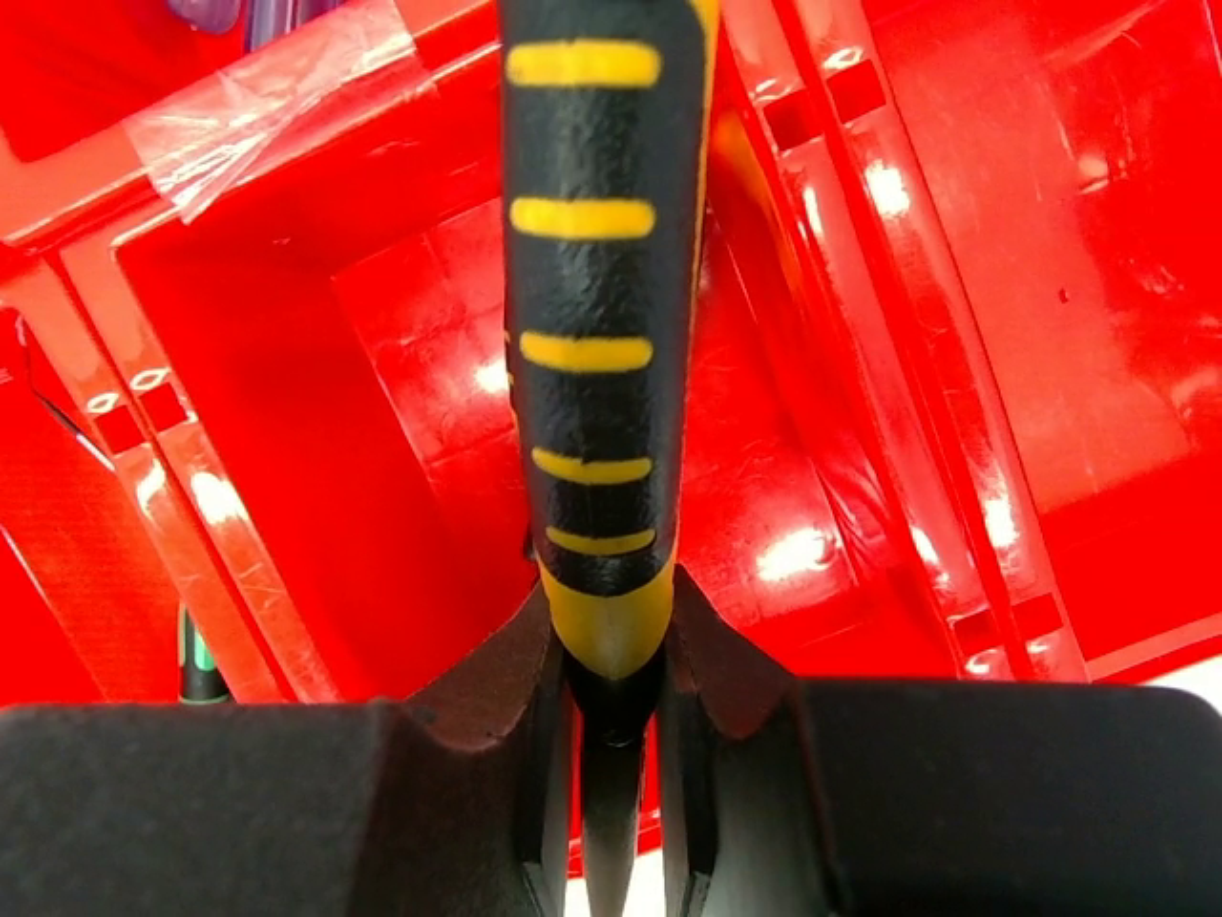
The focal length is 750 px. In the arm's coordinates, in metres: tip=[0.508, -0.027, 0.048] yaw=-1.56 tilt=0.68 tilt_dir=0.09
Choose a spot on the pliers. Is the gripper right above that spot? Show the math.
Pliers: pixel (592, 344)
Spot straight below the gripper: (610, 581)
Gap right in the picture ~ 0.006 m (measured in the arm's xy plane; from this camera angle, the point appears left of the landing spot)
Gap up in the picture ~ 0.047 m
Picture right, in the arm's axes = (cos(yaw), sin(yaw)) = (cos(-1.56), sin(-1.56)) = (0.011, -1.000)
Picture up, in the arm's axes = (-sin(yaw), cos(yaw)) = (1.000, 0.011)
Move = gap right * picture right + gap up * picture up = 0.006 * (0.011, -1.000) + 0.047 * (1.000, 0.011) = (0.047, -0.005) m
New position = tip + move = (0.508, -0.027) + (0.047, -0.005) = (0.555, -0.032) m
Distance to move = sqrt(0.047**2 + (-0.005)**2) = 0.047 m
Lined up (within 0.02 m)? 0.047 >= 0.02, so no
